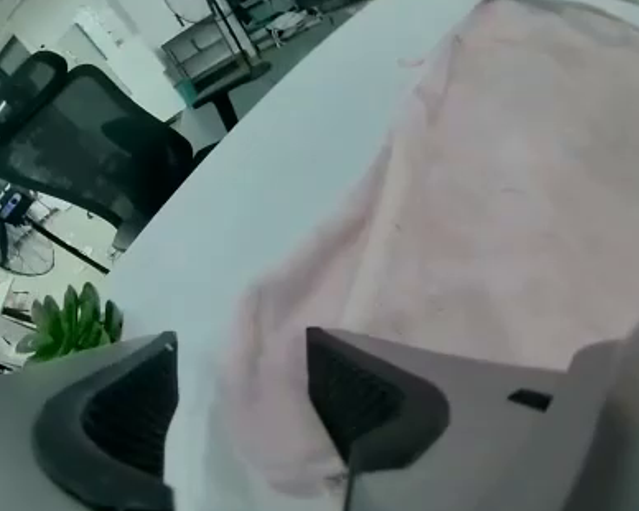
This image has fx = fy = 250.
(1) Which is the closer of the two, pixel (272, 103) or pixel (297, 200)?
Solution: pixel (297, 200)
(2) Does pixel (60, 10) appear closer to the camera than pixel (102, 81) in this picture? True or false?
Solution: false
(3) Quick one: depth of pixel (338, 350) in millimeters? Number only.
Solution: 82
(4) Checking: how far is pixel (338, 350) from pixel (297, 200) in millimeters? Number only.
Solution: 122
(5) Of pixel (364, 177) and pixel (256, 330), which sits deeper in the scene?
Solution: pixel (364, 177)
(6) Give an estimate of the distance between pixel (364, 177) and pixel (272, 103). I need it in millimeters. Number only.
Solution: 171
